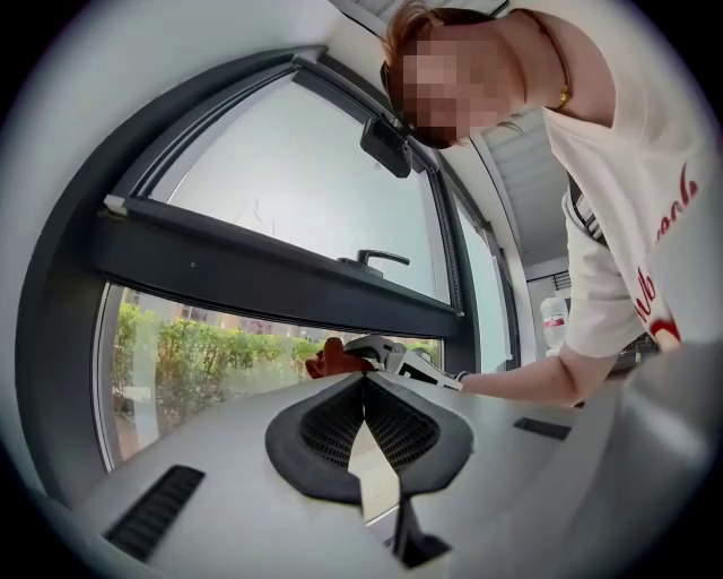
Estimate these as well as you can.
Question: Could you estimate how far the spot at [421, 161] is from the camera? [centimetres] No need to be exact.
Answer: Approx. 74 centimetres

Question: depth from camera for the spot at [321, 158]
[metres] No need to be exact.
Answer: Approx. 0.38 metres

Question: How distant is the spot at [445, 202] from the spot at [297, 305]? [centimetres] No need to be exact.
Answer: Approx. 81 centimetres

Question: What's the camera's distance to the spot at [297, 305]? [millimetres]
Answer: Approx. 221 millimetres

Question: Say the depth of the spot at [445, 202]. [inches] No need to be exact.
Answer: Approx. 28 inches

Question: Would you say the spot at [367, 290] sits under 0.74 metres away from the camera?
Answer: Yep

